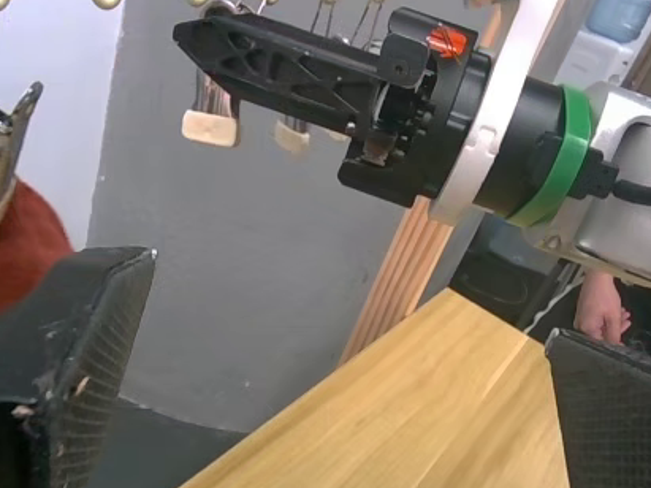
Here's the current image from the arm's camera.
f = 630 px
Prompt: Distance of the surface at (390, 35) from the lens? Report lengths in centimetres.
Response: 17.1 cm

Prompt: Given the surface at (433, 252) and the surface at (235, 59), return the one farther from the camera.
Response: the surface at (433, 252)

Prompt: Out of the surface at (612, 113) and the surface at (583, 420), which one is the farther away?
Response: the surface at (612, 113)

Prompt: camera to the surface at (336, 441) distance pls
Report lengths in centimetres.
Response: 42.3 cm

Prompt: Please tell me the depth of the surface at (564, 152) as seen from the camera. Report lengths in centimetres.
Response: 17.4 cm

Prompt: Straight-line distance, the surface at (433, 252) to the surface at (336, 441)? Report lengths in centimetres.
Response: 24.4 cm

